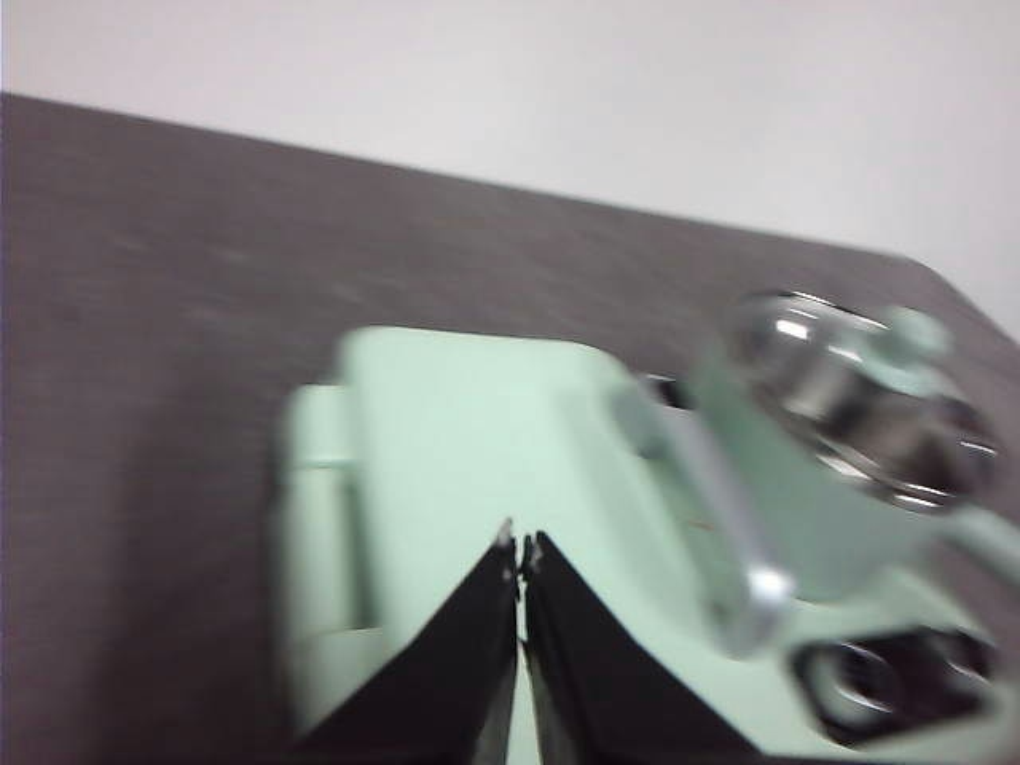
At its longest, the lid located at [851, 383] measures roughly 145 mm.
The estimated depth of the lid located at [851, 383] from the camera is 369 mm.
